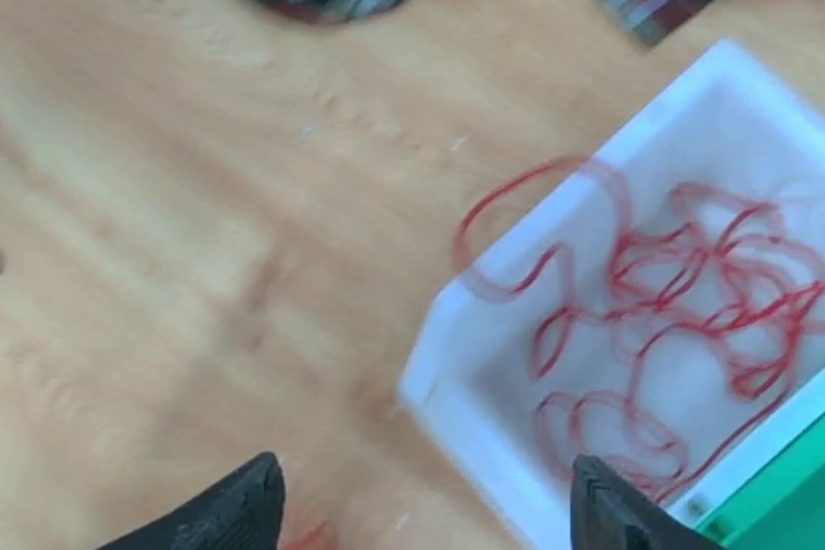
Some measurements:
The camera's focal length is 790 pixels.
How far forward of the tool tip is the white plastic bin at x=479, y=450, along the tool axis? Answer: 3.9 in
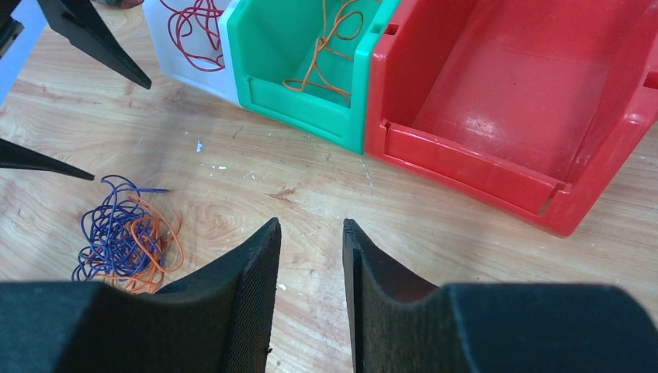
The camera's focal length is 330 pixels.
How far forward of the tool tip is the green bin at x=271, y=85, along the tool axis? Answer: 5.3 in
